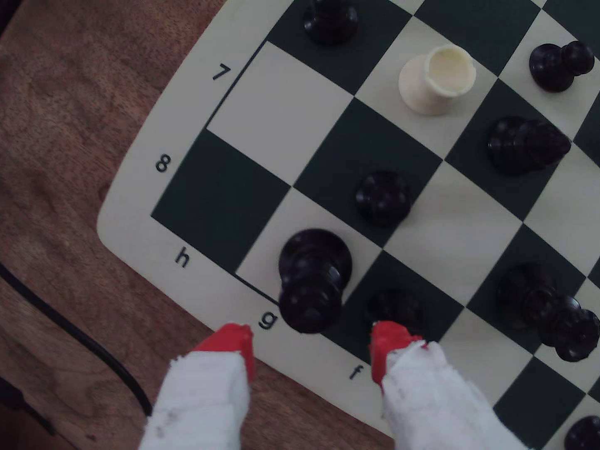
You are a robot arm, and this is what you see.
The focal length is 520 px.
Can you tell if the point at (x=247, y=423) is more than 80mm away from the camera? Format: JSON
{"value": true}
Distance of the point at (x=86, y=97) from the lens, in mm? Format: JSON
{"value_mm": 172}
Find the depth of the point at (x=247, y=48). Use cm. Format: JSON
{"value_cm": 16.5}
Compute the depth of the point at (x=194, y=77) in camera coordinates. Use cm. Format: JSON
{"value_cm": 16.7}
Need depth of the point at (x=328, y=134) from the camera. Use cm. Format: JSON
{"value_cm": 16.7}
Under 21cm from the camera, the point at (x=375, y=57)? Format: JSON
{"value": true}
